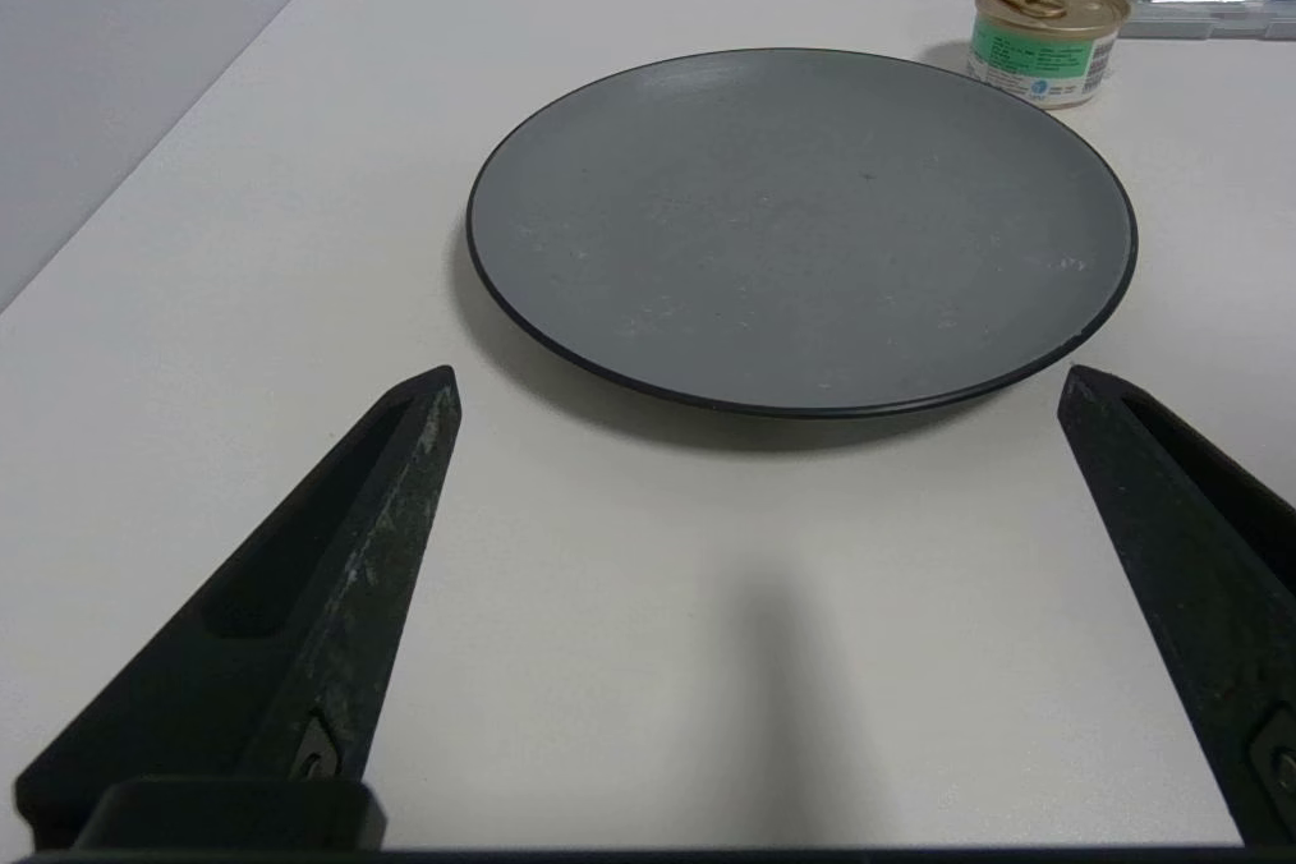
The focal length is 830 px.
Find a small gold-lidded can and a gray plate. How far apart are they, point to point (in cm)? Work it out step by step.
Small gold-lidded can: at (1053, 18), depth ≈ 35.2 cm
Gray plate: at (798, 233), depth ≈ 29.5 cm
Offset in the image plane ≈ 15.8 cm
Depth offset = 35.2 - 29.5 = 5.7 cm
Total distance = sqrt(offset in the image plane^2 + depth offset^2) = sqrt(15.8^2 + 5.7^2) = 16.8 cm
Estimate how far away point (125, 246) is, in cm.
31.9
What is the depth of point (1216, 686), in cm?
8.6
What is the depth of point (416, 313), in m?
0.284
